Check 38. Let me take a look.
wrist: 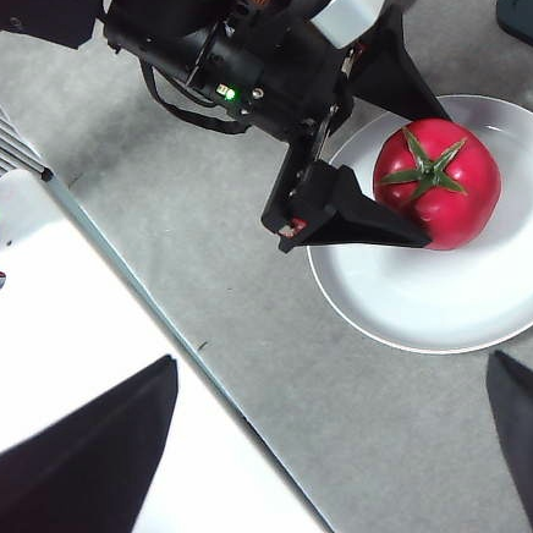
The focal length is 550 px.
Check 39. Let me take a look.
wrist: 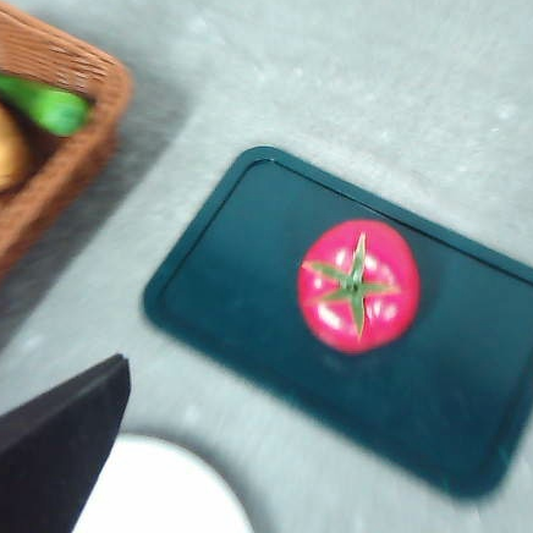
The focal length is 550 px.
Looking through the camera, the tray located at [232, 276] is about 0.391 m away.
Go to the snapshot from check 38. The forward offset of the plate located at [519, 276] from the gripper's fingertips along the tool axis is 0.207 m.
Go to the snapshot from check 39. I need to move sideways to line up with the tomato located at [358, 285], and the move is 0.014 m to the right.
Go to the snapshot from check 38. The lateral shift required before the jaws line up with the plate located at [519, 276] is 0.116 m to the right.
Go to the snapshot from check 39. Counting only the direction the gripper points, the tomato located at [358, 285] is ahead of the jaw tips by 0.179 m.
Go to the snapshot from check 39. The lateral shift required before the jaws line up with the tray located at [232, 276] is 0.072 m to the left.
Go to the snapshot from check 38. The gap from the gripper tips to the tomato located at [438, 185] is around 0.214 m.
